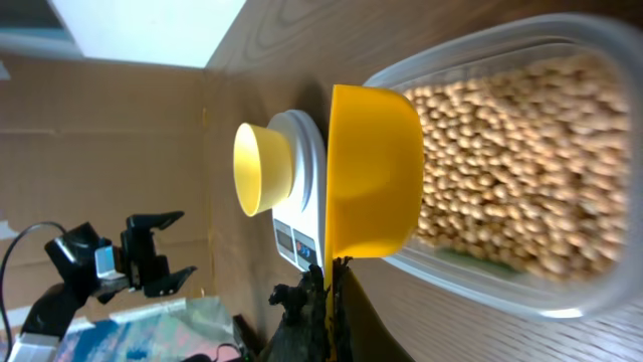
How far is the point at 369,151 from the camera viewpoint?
10.1 centimetres

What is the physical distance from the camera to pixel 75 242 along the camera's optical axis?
52.7cm

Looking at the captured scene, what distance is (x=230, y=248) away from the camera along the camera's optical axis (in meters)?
0.917

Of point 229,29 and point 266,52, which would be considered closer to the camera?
point 266,52

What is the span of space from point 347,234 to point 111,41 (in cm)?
103.1

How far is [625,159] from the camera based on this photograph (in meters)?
0.109

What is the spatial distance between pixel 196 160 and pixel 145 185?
18.2 cm

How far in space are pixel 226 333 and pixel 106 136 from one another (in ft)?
2.679

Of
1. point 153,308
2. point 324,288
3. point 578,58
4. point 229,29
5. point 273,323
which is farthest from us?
point 153,308

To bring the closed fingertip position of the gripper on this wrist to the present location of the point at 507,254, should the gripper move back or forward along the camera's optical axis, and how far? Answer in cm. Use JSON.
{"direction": "forward", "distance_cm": 5.8}

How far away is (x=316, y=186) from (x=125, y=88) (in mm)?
934

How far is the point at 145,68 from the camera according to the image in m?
1.050

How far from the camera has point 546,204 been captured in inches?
5.50

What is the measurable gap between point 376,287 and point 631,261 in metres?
0.252

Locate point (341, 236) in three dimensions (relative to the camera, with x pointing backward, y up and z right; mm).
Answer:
(-98, -17, 7)

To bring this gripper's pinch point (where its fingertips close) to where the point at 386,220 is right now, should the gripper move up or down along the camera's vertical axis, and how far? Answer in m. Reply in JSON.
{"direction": "up", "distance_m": 0.022}

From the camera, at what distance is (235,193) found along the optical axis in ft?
2.695

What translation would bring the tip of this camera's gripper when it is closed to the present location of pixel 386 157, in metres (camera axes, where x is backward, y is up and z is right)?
(-0.007, 0.042, 0.021)

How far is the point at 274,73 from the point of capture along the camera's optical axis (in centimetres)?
54.3

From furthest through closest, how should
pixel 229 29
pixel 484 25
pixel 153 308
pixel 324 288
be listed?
pixel 153 308
pixel 229 29
pixel 484 25
pixel 324 288

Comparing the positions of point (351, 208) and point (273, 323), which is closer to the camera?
point (351, 208)

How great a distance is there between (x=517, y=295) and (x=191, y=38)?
937 mm

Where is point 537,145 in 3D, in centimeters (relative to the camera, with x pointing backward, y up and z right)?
(-13.9, 1.5, 9.4)

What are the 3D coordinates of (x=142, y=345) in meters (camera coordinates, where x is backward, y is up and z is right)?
(-1.118, -0.575, -0.610)

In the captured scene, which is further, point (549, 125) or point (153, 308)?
point (153, 308)

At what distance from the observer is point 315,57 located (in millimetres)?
416

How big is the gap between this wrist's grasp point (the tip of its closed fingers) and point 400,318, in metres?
0.241
